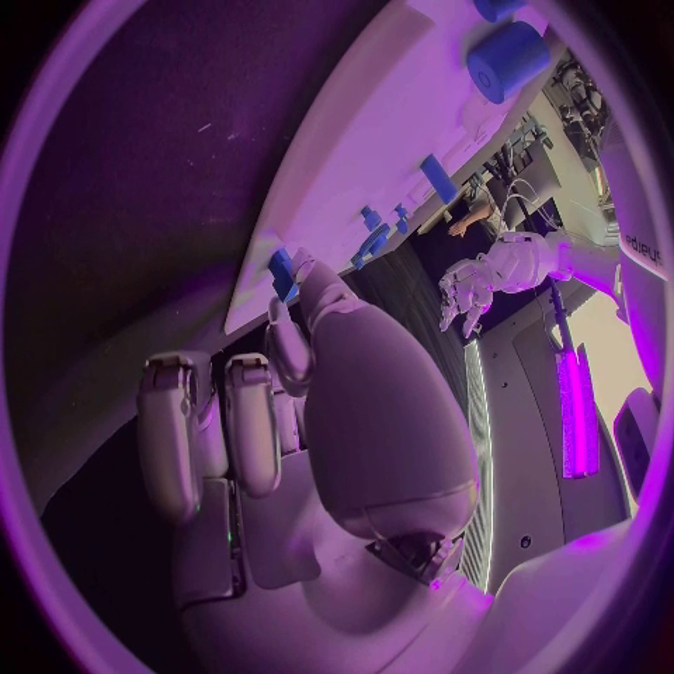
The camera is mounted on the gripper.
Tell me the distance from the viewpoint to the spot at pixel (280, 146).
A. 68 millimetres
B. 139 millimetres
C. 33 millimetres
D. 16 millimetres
A
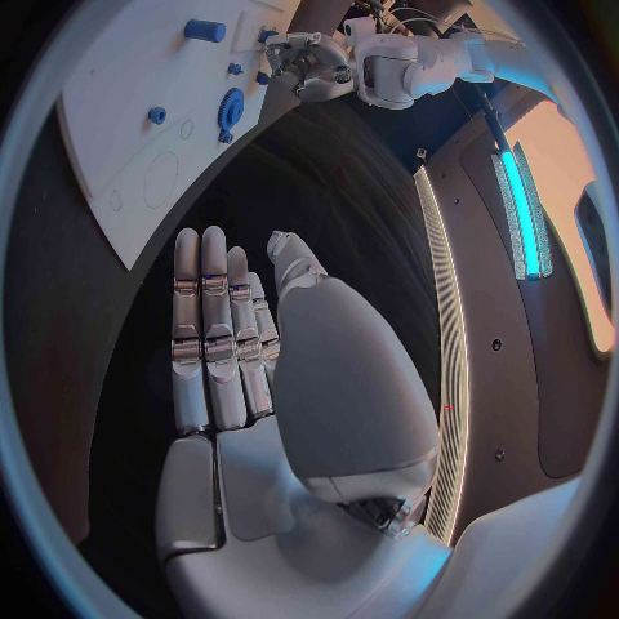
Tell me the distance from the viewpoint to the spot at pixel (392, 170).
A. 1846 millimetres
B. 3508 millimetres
A
